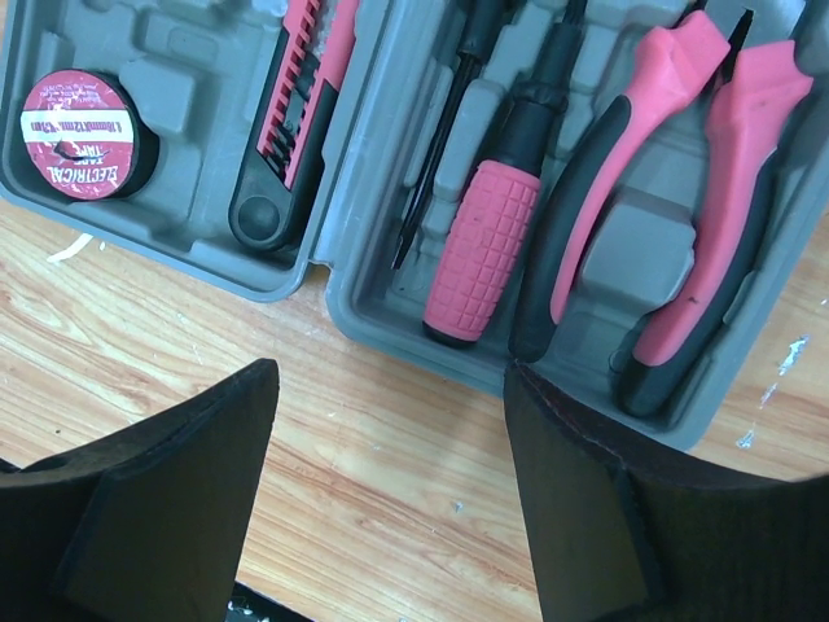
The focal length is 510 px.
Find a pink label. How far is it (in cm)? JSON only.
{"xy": [75, 122], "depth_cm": 16.9}
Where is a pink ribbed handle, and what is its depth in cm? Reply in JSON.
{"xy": [487, 232], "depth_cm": 14.7}
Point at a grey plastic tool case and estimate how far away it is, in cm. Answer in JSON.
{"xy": [191, 58], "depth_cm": 17.1}
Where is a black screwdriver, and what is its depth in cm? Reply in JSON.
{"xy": [479, 38], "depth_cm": 14.4}
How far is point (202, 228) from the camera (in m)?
0.181
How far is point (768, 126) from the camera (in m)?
0.130
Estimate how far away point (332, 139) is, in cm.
15.5
